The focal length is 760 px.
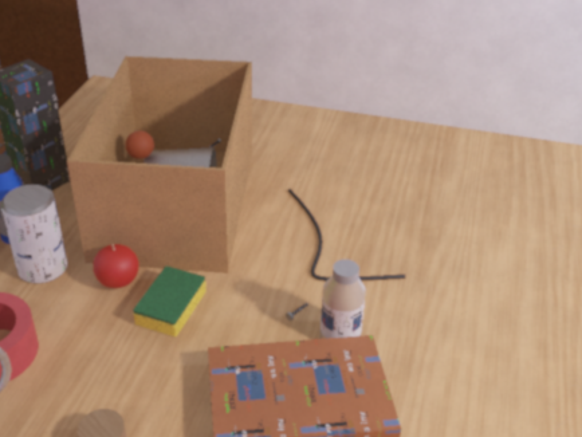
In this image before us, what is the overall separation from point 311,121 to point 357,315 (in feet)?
1.784

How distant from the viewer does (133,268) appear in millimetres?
989

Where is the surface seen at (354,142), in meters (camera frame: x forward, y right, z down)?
(1.311, 0.109, -0.130)

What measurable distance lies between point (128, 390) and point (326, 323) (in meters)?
0.245

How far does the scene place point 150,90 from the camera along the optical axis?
121.0 cm

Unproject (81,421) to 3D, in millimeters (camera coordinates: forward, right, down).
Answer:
(806, -223, 216)

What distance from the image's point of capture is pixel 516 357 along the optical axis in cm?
93.8

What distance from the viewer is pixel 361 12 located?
4.190ft

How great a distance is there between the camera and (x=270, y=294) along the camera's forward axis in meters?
1.010

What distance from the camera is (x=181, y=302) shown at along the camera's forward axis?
954 millimetres

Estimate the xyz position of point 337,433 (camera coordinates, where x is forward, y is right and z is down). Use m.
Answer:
(0.803, 0.048, 0.224)

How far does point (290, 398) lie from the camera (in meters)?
0.836

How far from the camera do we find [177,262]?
1.034 metres

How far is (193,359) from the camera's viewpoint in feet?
3.007
